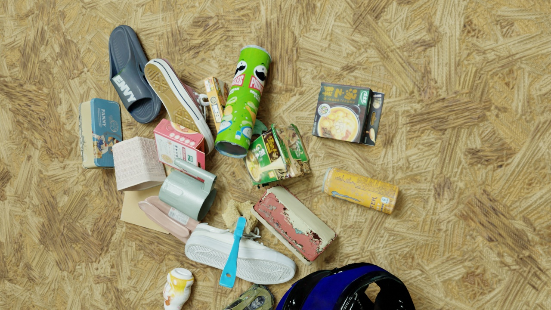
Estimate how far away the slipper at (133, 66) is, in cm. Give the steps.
Opposite edges: (116, 27), (147, 123)
Physical size parallel to the image plane ≈ 24.4 cm
Size in the image = √((147 - 116)² + (123 - 27)²) = 101 px
Focal length ≈ 390 px
Depth = focal length × physical size / size in the image = 390 × 24.4 / 101 = 94.2 cm
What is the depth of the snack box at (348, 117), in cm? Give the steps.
Opposite edges: (316, 107), (380, 118)
Physical size parallel to the image plane ≈ 13.3 cm
Size in the image = √((380 - 316)² + (118 - 107)²) = 65 px
Depth = focal length × physical size / size in the image = 390 × 13.3 / 65 = 79.8 cm
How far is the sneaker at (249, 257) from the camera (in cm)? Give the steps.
Opposite edges: (189, 236), (294, 275)
Physical size parallel to the image plane ≈ 24.6 cm
Size in the image = √((294 - 189)² + (275 - 236)²) = 112 px
Depth = focal length × physical size / size in the image = 390 × 24.6 / 112 = 85.7 cm
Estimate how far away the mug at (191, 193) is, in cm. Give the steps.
Opposite edges: (164, 180), (212, 203)
Physical size parallel to the image plane ≈ 11.9 cm
Size in the image = √((212 - 164)² + (203 - 180)²) = 53 px
Depth = focal length × physical size / size in the image = 390 × 11.9 / 53 = 87.6 cm
